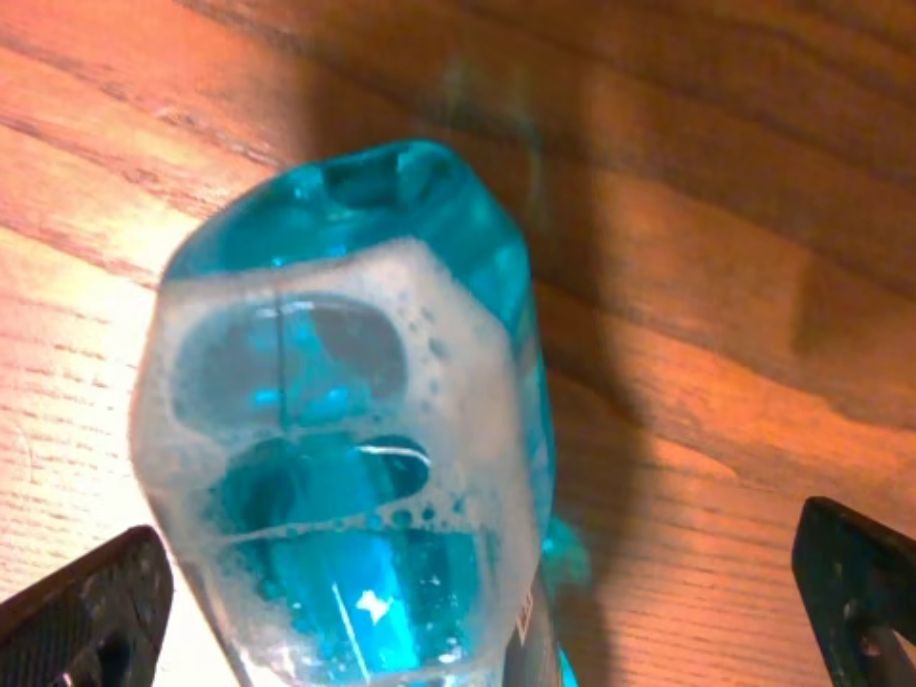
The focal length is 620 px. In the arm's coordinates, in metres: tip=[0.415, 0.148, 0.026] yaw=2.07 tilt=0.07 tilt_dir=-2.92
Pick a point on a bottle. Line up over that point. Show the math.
Bottle: at (344, 439)
Going straight down, the gripper lands at: (460, 447)
Gap right in the picture: about -0.016 m
Gap up in the picture: about 0.028 m
Picture right, in the arm's axes = (cos(yaw), sin(yaw)) = (cos(2.07), sin(2.07)) = (-0.479, 0.878)
Picture up, in the arm's axes = (-sin(yaw), cos(yaw)) = (-0.878, -0.479)
Move = gap right * picture right + gap up * picture up = -0.016 * (-0.479, 0.878) + 0.028 * (-0.878, -0.479) = (-0.017, -0.027) m
New position = tip + move = (0.415, 0.148) + (-0.017, -0.027) = (0.398, 0.121) m
Length of the move = sqrt((-0.017)^2 + (-0.027)^2) = 0.032 m
Already lined up (within 0.02 m)? 0.032 >= 0.02, so no
